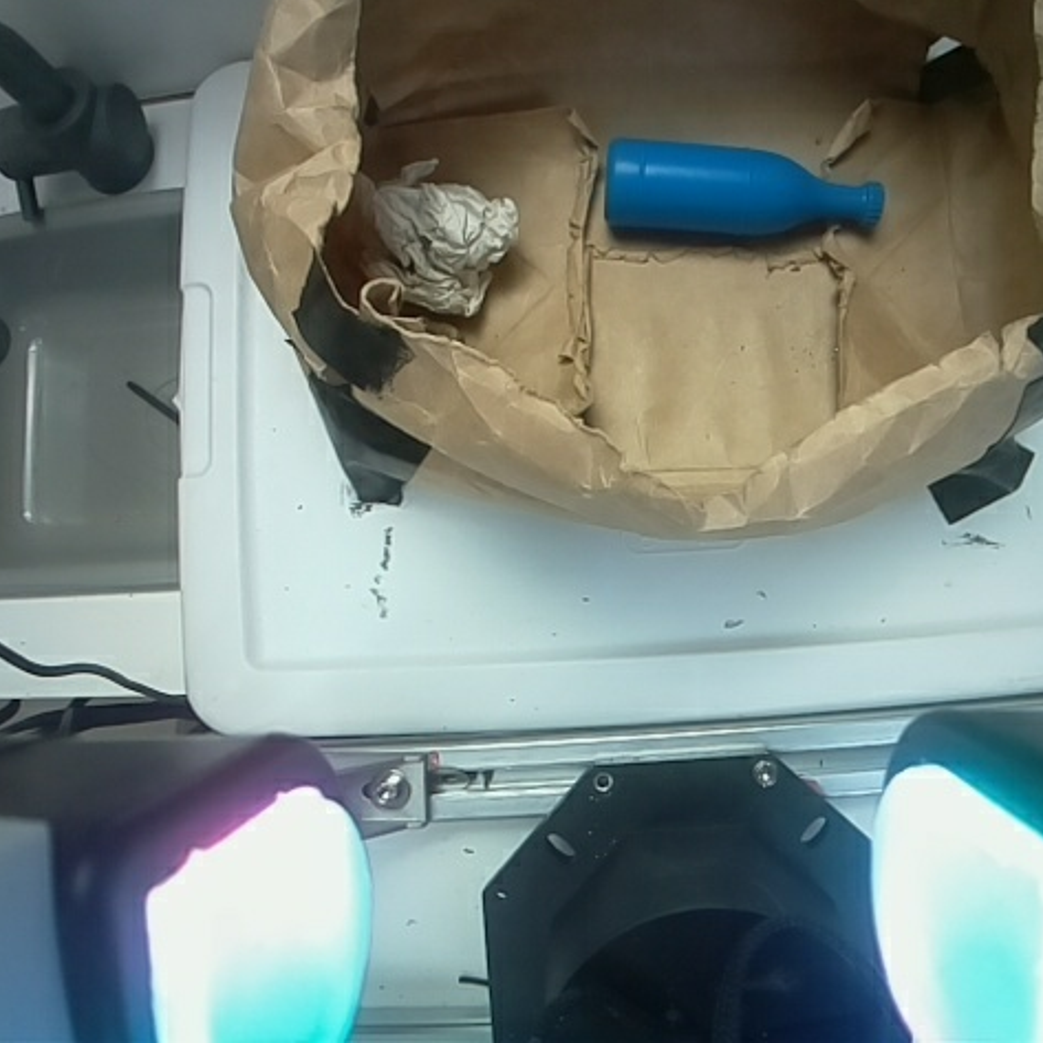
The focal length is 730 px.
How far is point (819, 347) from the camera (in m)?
0.305
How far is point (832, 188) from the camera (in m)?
0.296
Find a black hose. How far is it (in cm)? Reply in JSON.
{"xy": [18, 126], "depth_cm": 29.1}
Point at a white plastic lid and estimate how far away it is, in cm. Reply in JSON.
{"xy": [691, 622], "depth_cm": 30.3}
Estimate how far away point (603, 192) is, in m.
0.310
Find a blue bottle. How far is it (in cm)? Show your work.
Location: (730, 188)
Edge pixels: (607, 186), (882, 206)
Apparent size = √((882 − 607)² + (206 − 186)²) = 276 px
Real size ≈ 11.6 cm
Distance from the camera = focal length × real size / apparent size = 730 × 11.6 / 276 = 30.7 cm
